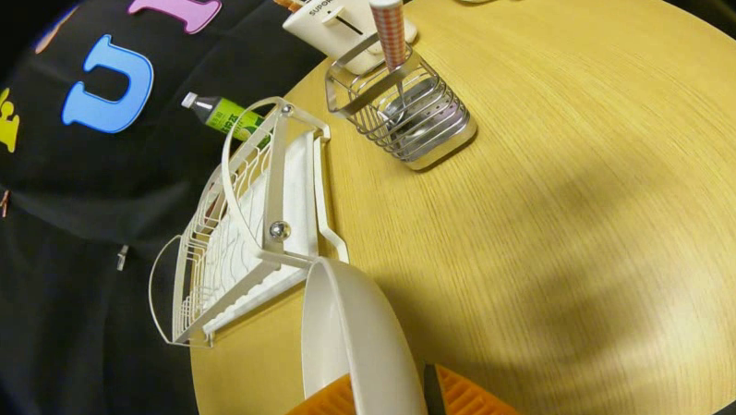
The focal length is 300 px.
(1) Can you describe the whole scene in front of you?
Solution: I'm looking at a light wood-coloured table holding a white dish rack, a metal wire holder and part of a white appliance. My orange gripper fingers are at a white dish near the rack. Behind the table is a black cloth with colourful letters and a bottle with a green label.
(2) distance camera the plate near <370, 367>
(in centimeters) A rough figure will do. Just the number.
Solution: 9
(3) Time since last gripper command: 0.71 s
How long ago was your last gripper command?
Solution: 0.71 s ago.
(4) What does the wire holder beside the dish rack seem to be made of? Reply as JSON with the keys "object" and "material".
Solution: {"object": "wire holder", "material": "metal"}
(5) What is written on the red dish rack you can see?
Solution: The dish rack is white, not red.
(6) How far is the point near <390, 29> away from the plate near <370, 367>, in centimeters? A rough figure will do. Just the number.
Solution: 17
